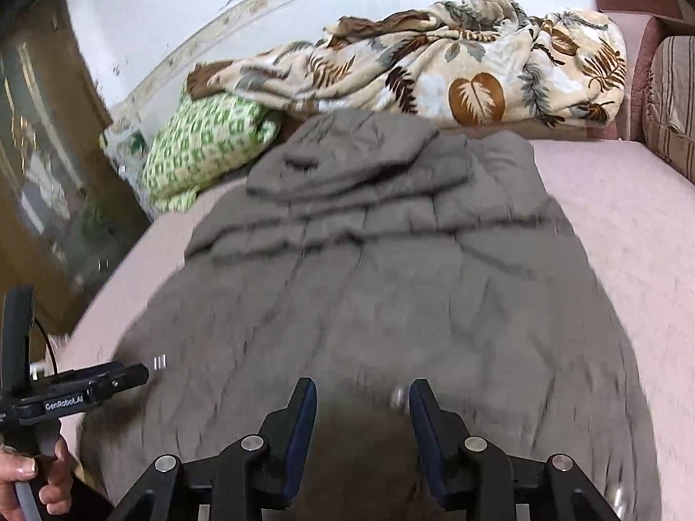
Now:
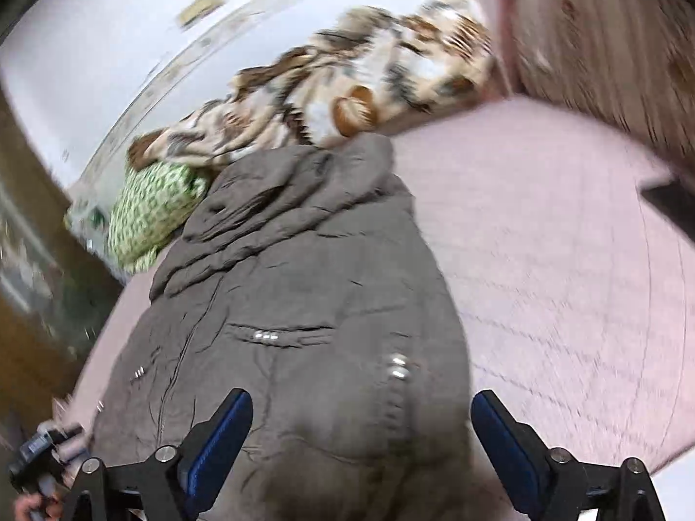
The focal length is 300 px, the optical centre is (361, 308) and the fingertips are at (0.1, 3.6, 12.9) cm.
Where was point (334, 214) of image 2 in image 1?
[483, 227]
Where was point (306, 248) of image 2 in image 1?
[442, 259]
